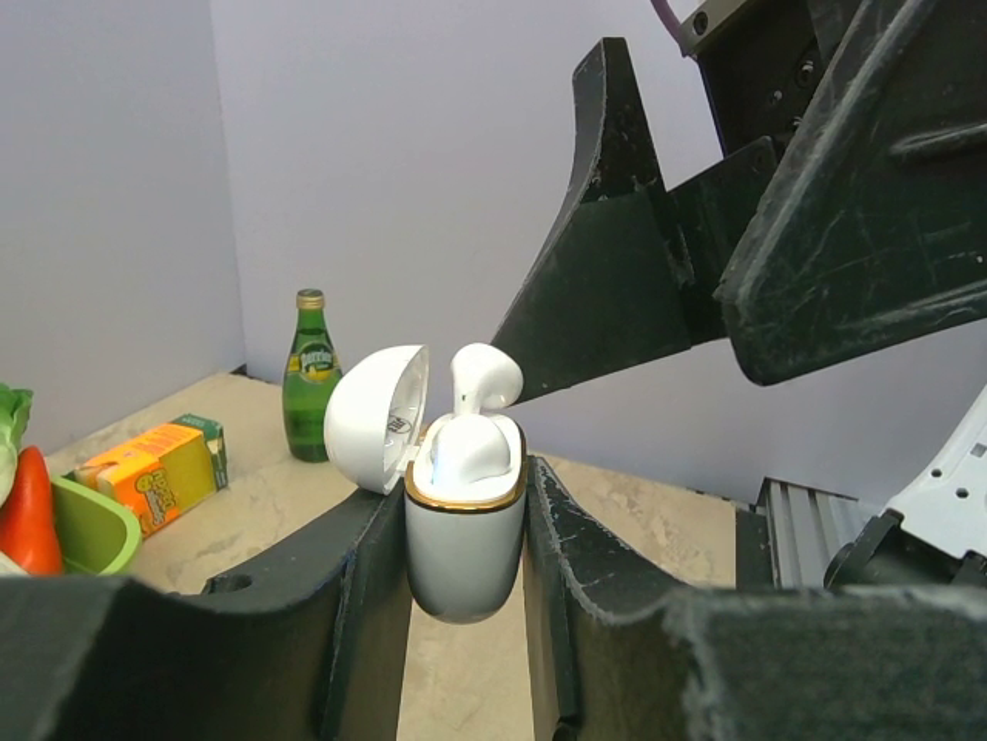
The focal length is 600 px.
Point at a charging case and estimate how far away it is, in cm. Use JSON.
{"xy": [464, 528], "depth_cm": 10.1}
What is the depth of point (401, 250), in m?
0.741
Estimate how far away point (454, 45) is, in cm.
63.0
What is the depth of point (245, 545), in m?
0.532
